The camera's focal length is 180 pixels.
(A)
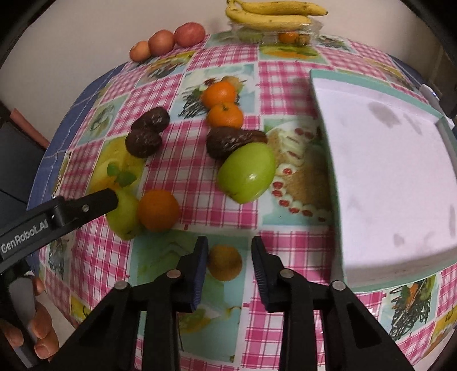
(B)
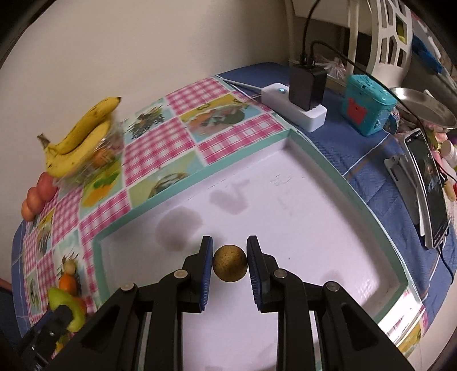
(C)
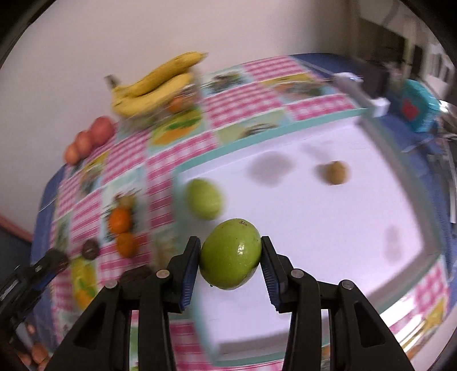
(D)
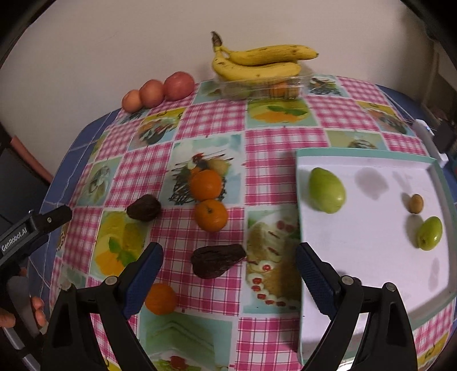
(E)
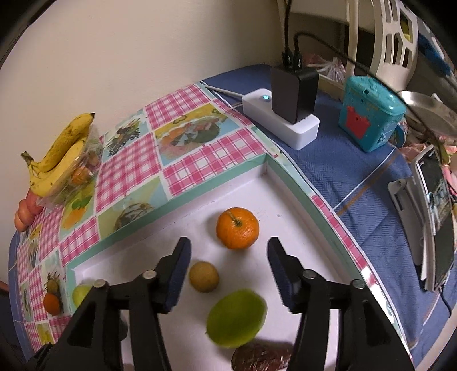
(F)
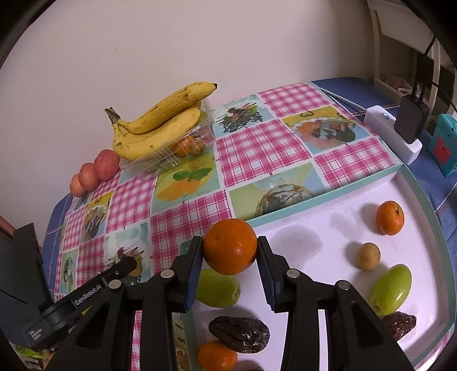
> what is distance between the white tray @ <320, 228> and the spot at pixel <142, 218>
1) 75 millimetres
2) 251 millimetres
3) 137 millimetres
2) 251 millimetres
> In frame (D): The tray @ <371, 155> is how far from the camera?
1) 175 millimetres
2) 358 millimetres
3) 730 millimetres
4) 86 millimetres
1) 175 millimetres
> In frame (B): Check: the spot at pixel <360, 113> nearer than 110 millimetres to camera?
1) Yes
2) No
2) No
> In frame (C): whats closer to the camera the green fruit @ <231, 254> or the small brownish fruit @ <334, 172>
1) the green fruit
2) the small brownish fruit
1) the green fruit
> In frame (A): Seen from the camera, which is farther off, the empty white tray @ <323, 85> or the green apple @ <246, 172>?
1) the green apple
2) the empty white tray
2) the empty white tray
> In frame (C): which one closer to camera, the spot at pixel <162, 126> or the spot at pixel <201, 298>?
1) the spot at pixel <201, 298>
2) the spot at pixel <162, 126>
1) the spot at pixel <201, 298>
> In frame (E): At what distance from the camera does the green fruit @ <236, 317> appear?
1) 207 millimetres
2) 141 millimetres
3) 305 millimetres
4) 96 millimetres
4) 96 millimetres
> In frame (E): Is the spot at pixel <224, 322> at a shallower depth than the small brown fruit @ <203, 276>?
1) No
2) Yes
2) Yes
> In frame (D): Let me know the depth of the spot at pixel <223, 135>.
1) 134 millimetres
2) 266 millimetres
2) 266 millimetres
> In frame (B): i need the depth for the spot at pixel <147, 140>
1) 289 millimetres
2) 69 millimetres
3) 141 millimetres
1) 289 millimetres
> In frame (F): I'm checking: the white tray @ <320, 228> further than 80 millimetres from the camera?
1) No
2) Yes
2) Yes
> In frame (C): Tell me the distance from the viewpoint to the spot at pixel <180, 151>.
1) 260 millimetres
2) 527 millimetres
1) 260 millimetres
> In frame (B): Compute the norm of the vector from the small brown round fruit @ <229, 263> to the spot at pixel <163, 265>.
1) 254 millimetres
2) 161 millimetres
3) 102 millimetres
3) 102 millimetres
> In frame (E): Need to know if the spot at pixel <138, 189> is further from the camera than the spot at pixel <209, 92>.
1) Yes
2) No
2) No
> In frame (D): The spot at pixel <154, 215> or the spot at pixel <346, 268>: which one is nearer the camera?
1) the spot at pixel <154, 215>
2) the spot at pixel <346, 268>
2) the spot at pixel <346, 268>
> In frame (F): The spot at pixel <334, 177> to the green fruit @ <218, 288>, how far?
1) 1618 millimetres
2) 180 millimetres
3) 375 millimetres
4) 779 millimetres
2) 180 millimetres
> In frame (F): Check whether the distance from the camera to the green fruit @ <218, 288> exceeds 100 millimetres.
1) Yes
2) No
1) Yes
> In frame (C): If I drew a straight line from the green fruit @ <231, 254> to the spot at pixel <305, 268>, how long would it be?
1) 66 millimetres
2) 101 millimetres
2) 101 millimetres
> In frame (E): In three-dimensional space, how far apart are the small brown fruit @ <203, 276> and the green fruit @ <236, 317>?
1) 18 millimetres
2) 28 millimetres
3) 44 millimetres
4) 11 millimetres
3) 44 millimetres
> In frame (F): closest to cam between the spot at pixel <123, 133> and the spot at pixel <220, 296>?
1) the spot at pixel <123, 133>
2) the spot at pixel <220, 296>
2) the spot at pixel <220, 296>
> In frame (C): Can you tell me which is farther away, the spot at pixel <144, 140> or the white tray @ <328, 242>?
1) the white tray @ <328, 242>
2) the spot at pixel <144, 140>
2) the spot at pixel <144, 140>
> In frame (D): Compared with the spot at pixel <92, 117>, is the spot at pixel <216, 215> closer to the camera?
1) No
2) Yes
2) Yes
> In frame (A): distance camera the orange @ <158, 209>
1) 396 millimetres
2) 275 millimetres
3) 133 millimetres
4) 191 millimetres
3) 133 millimetres
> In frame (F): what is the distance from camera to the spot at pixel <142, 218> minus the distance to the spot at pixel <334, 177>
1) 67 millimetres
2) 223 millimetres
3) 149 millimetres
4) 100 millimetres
1) 67 millimetres
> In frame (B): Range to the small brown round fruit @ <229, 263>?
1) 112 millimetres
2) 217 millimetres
1) 112 millimetres
